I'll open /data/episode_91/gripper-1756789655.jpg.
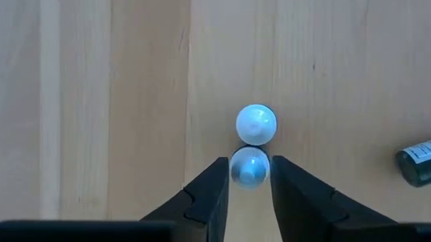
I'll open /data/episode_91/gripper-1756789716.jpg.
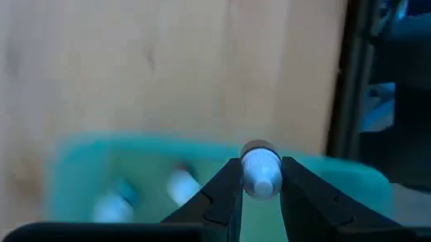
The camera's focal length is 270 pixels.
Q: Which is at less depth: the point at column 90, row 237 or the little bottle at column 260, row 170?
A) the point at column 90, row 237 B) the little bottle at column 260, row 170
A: A
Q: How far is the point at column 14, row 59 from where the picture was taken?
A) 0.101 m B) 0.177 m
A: B
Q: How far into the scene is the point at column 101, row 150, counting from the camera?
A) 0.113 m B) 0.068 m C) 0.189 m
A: C
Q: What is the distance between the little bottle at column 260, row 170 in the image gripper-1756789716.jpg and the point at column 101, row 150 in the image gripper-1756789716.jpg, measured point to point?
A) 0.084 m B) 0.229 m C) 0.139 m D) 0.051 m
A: C
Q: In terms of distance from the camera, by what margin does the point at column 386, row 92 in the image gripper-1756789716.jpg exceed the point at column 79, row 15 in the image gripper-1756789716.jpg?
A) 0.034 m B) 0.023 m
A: A
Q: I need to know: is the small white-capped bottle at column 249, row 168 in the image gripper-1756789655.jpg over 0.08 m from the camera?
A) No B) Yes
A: B
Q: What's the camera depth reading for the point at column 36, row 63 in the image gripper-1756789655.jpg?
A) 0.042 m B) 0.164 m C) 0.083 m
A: B
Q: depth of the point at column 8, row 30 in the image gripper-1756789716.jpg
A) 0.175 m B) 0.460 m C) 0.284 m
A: A
